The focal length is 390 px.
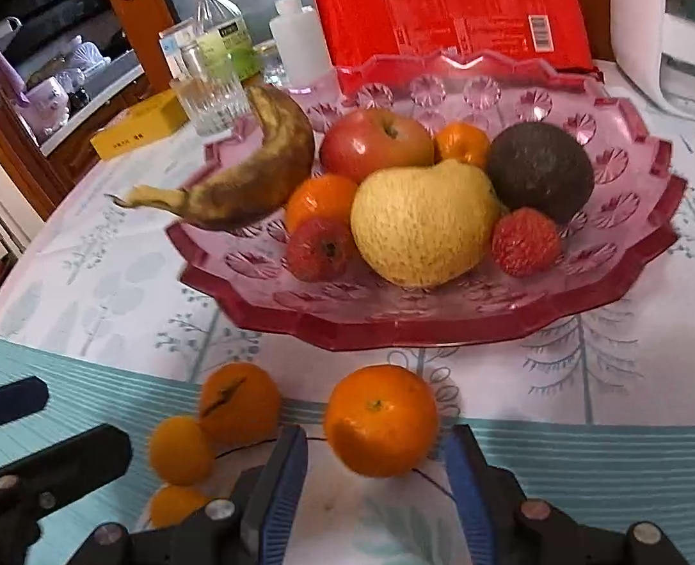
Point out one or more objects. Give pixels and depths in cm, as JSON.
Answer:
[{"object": "fruit bowl", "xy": [618, 276], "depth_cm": 10.4}]

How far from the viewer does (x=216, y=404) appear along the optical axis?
0.154m

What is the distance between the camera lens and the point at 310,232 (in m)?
0.181

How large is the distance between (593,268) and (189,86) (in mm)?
455

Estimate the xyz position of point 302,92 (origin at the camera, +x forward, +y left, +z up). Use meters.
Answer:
(0.284, 0.037, 0.152)

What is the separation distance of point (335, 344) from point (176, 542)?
72mm

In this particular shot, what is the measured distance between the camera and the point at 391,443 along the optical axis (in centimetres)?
13.0

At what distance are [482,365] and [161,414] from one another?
179 mm

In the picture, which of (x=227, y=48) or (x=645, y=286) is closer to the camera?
(x=645, y=286)

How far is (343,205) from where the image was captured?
19.8 centimetres

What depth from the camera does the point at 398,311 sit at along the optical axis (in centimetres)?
16.1

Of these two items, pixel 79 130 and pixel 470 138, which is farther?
pixel 79 130

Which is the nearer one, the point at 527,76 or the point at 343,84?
the point at 527,76

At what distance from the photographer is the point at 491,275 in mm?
176

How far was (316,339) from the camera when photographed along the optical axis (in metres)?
0.120

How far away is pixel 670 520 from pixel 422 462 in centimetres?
11.8

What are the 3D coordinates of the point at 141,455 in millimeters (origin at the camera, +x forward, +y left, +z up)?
(185, 121, -94)

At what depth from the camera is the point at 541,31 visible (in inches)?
12.18
